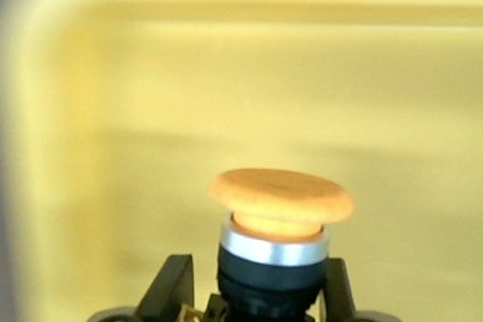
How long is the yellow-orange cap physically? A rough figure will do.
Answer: 4 centimeters
